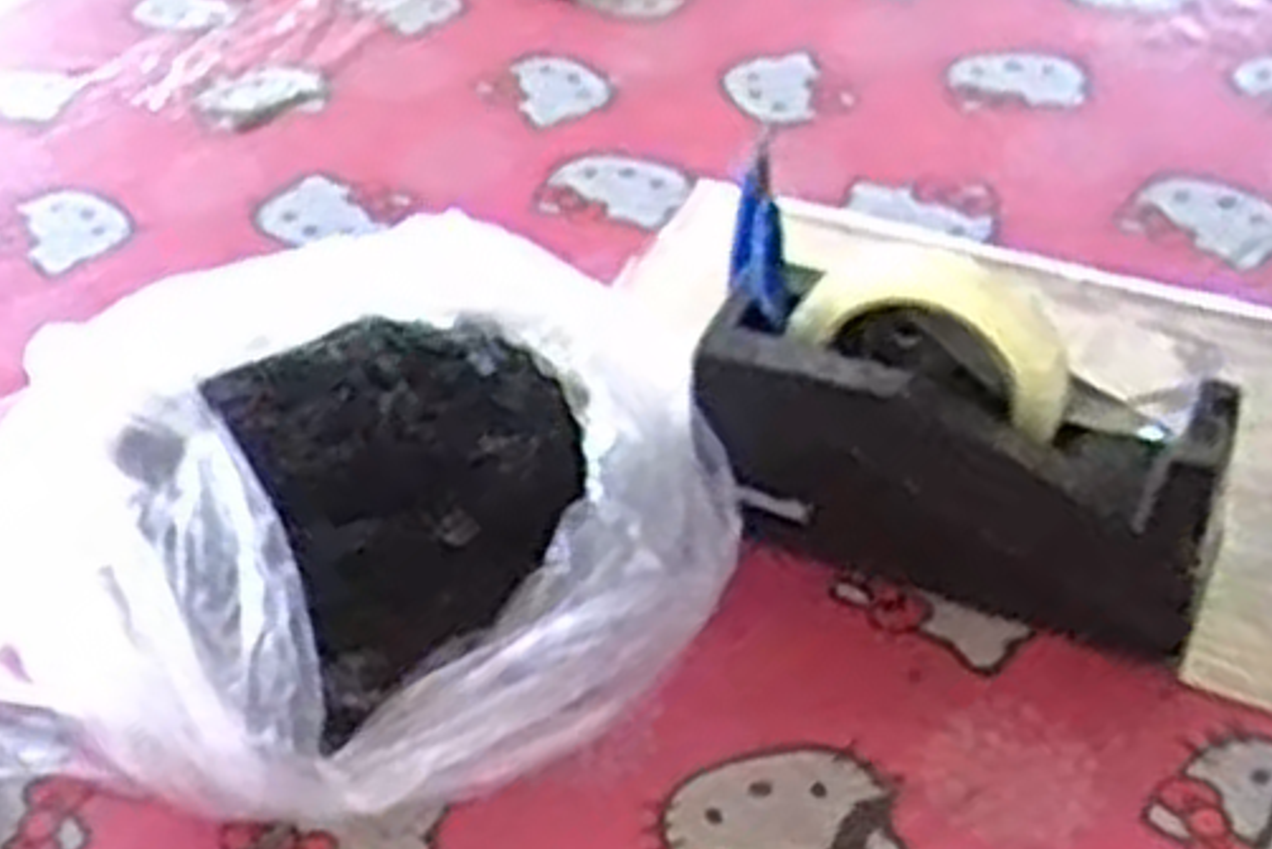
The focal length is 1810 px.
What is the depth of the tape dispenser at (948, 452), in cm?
71.5
